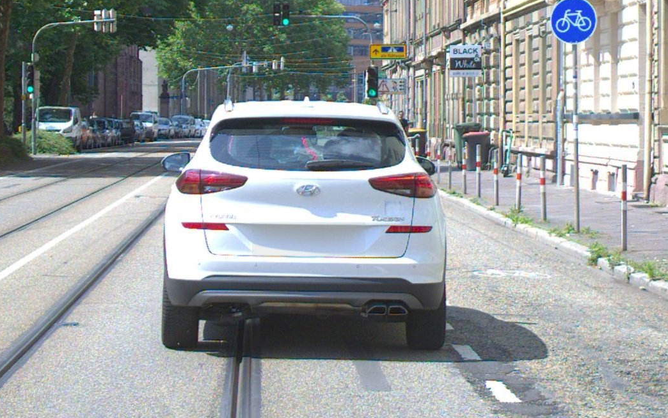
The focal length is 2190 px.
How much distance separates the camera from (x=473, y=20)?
71.5 m

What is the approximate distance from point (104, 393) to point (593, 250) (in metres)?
14.0

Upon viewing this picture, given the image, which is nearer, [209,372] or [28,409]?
[28,409]

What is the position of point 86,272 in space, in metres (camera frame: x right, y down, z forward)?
(-2.37, 0.61, 21.05)

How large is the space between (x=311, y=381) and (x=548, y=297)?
6.55m

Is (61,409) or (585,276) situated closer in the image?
(61,409)

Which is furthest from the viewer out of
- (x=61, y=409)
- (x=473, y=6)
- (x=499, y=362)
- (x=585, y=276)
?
(x=473, y=6)

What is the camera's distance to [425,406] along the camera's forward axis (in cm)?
1169

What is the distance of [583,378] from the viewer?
13.2m

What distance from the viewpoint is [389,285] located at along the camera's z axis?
1337 cm

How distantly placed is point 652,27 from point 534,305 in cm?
2056

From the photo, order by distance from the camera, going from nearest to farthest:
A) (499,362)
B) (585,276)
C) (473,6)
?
(499,362) → (585,276) → (473,6)

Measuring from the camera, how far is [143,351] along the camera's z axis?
1434 centimetres

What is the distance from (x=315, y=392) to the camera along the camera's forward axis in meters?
12.3

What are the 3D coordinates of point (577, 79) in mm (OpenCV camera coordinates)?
(5383, -2848, 48517)

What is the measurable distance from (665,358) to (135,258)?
32.7 feet

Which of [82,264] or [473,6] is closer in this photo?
[82,264]

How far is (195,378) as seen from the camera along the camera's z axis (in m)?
12.9

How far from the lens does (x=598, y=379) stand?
13.3 metres

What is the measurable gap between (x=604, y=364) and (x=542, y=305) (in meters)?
4.45

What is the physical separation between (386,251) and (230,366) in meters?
1.24

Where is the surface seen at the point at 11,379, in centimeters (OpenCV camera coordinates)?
(-187, 98, 1271)

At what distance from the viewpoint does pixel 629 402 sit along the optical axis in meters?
12.3
